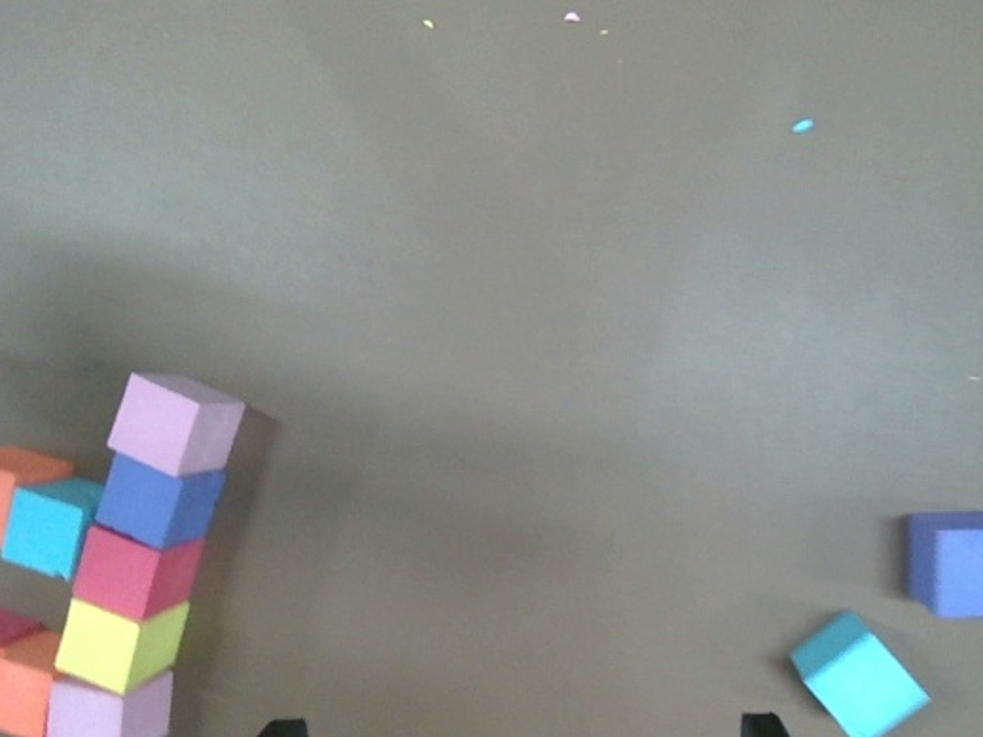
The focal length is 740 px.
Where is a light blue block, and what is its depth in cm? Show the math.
Position in the image: (52, 516)
Endpoints: (33, 568), (62, 482)
Span in pixels = √((62 - 33)² + (568 - 482)²) = 91 px
Real span ≈ 6.9 cm
Depth = focal length × real span / span in pixels = 740 × 6.9 / 91 = 56.1 cm
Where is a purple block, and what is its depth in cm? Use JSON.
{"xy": [103, 728], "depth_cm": 56.6}
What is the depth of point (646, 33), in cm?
53.7
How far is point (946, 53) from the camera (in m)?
0.516
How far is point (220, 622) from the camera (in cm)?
61.5
